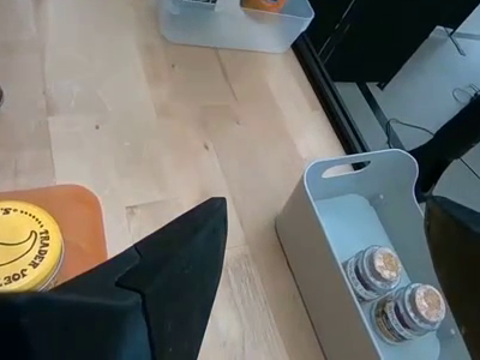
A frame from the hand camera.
the grey bin at (352, 210) lateral side ... Right.
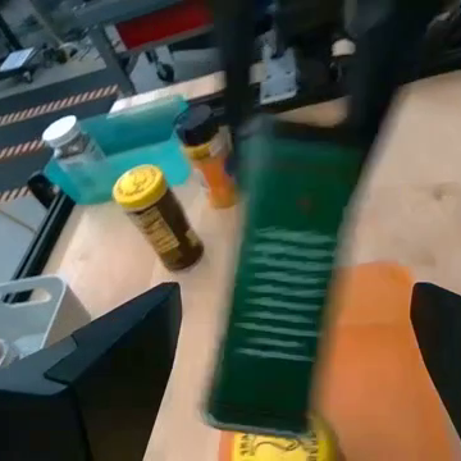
the black lid at (196, 126) lateral side ... Left.
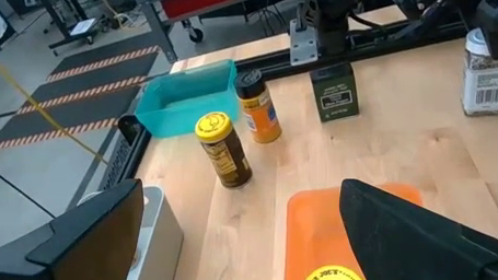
the lid at (250, 85) lateral side ... Right.
